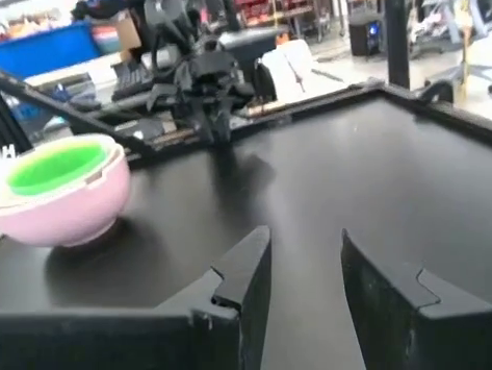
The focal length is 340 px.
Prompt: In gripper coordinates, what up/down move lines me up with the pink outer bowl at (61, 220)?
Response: Down: 5.3 inches

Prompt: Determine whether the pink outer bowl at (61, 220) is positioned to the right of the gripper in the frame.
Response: No

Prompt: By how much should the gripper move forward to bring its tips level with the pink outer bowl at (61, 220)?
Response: Roughly 11.0 inches

